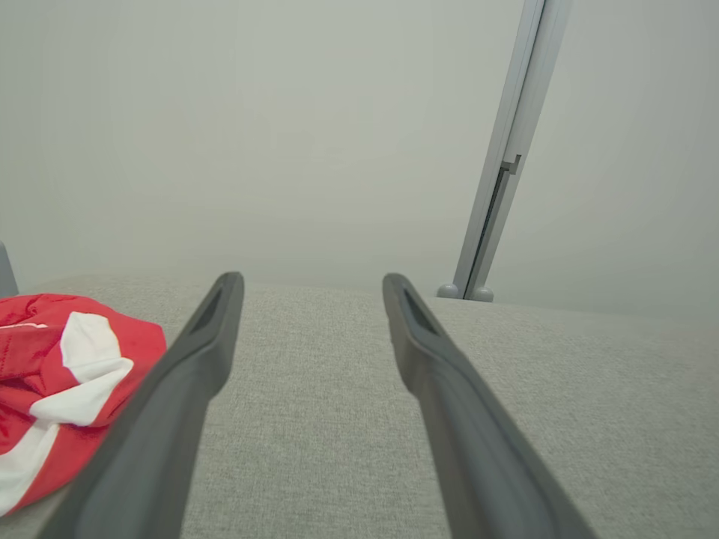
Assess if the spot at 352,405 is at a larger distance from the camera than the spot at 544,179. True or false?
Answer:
false
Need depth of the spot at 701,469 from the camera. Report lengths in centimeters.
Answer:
I'd say 25.6 cm.
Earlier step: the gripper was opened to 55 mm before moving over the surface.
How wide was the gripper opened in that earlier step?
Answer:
55 mm
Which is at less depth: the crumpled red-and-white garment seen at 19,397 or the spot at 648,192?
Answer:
That's the crumpled red-and-white garment seen at 19,397.
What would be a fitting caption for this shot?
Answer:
Gripper approaching a bundle of cloth
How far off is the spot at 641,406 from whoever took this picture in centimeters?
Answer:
Estimated at 30.7 cm.
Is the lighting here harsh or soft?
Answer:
Soft and fairly even
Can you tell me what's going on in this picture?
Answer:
Two grey gripper fingers reach over a grey fabric-like surface with a crumpled red and white cloth at the left and a pale wall or panel behind.
